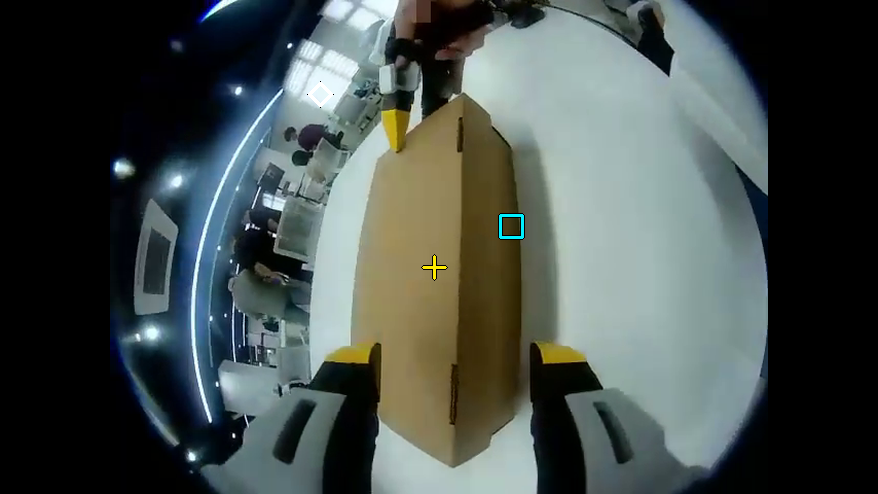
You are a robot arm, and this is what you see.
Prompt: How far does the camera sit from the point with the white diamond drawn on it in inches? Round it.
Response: I'd say 126 inches.

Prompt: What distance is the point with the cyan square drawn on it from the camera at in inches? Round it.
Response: Depth: 7 inches.

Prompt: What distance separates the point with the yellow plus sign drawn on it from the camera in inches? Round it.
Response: Approximately 5 inches.

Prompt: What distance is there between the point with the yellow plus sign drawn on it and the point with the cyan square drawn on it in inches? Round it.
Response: Best guess: 3 inches.

